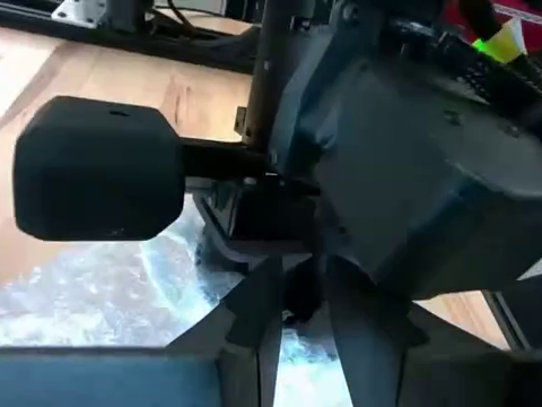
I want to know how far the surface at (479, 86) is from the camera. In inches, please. 3.9 inches.
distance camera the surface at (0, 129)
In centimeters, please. 32.4 centimeters.
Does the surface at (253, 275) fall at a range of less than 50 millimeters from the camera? Nope.
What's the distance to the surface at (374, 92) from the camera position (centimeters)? 9.2 centimeters.
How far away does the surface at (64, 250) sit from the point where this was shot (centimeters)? 25.7 centimeters.
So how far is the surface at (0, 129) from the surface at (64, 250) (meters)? 0.153 meters.
